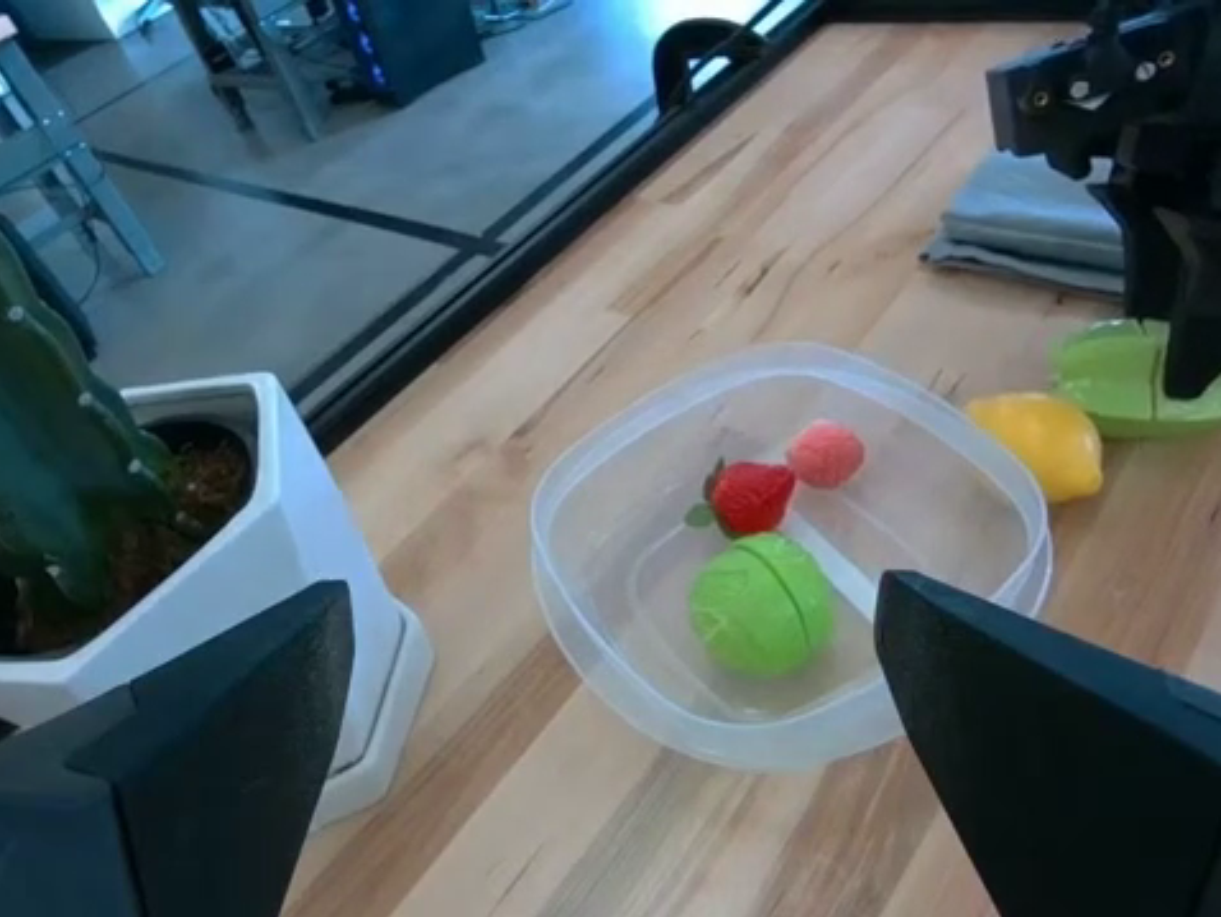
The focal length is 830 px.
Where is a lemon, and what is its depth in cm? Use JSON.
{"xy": [1038, 440], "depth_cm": 32.3}
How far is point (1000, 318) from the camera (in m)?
0.417
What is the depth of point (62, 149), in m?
2.579
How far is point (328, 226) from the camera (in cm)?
296.6
